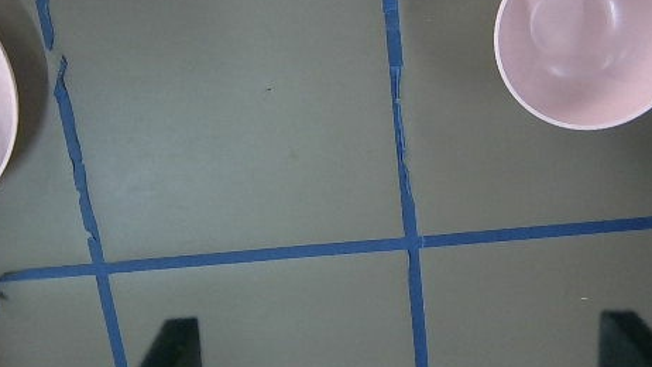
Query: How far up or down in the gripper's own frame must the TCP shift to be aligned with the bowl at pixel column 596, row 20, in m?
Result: 0.078 up
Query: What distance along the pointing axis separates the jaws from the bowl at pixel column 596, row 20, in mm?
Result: 292
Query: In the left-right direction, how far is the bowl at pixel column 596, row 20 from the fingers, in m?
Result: 0.153 to the right
